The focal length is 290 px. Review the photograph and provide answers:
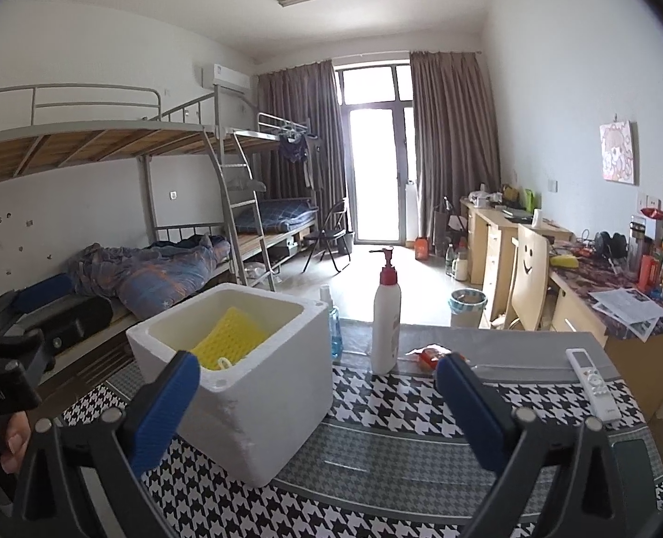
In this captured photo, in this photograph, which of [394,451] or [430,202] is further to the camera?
[430,202]

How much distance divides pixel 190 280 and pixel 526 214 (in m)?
2.560

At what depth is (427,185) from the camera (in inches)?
137.11

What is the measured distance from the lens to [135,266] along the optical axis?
1399 millimetres

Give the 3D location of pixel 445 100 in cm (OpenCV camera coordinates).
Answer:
(151.0, -218.2, 304.9)

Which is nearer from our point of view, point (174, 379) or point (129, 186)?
point (174, 379)

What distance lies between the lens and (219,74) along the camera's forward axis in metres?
2.767

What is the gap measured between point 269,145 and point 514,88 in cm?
277.0

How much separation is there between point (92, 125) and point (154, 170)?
61.01 inches

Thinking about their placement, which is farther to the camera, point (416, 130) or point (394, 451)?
point (416, 130)

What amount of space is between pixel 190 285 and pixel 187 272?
0.250 ft

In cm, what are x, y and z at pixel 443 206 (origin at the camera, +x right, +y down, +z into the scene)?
(132.7, -74.3, 317.1)

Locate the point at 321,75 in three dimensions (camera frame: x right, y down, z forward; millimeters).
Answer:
(-109, -2743, 3391)

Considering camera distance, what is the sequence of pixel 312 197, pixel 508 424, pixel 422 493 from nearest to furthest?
pixel 508 424 < pixel 422 493 < pixel 312 197

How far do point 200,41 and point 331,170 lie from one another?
101.66 inches

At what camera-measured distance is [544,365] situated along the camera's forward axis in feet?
1.248

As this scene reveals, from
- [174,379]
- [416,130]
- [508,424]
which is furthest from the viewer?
[416,130]

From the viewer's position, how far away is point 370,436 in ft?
1.031

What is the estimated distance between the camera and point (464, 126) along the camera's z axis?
10.110ft

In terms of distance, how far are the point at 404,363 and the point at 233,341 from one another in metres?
0.288

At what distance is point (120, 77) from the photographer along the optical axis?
1.667 metres

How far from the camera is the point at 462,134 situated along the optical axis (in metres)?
3.134

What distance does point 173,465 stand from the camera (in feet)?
0.831
